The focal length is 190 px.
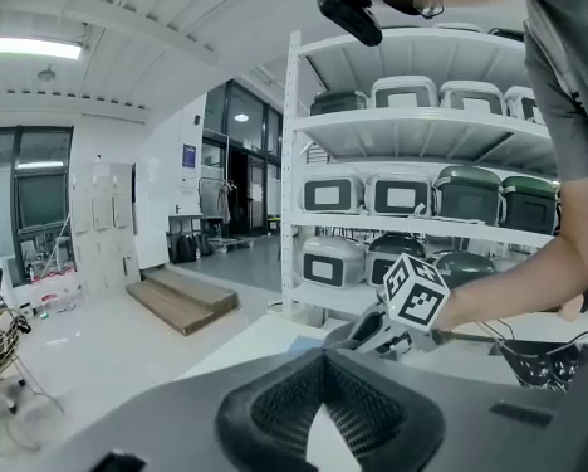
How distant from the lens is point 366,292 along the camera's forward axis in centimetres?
84.7

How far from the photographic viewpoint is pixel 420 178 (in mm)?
690

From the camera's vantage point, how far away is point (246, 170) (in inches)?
216.64

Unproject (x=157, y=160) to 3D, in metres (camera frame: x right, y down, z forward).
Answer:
(-2.450, -1.386, 3.044)

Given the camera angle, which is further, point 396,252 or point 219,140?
point 219,140

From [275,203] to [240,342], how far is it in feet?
21.750

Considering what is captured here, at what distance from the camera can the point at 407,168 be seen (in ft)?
2.364

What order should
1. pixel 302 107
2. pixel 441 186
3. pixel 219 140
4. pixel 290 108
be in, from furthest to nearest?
1. pixel 302 107
2. pixel 219 140
3. pixel 290 108
4. pixel 441 186

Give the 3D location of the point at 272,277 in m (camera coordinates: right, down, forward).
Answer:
(-0.264, 0.482, 2.192)

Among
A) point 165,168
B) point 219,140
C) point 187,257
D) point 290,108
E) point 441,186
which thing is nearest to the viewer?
point 441,186

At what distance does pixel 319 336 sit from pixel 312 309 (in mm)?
968

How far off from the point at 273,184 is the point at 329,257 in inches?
241.94

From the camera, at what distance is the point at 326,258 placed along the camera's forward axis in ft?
2.940

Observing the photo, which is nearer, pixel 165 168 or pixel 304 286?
pixel 304 286

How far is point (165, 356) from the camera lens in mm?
1216

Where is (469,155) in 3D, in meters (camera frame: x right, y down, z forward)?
(0.979, -0.504, 0.795)

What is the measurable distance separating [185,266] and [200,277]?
557mm

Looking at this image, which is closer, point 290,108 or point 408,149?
point 290,108

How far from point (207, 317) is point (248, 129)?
553.9 centimetres

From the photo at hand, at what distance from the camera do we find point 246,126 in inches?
214.10

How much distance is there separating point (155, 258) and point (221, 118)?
3.874 m

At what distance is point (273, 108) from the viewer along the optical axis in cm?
630.0

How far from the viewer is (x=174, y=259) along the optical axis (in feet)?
9.264
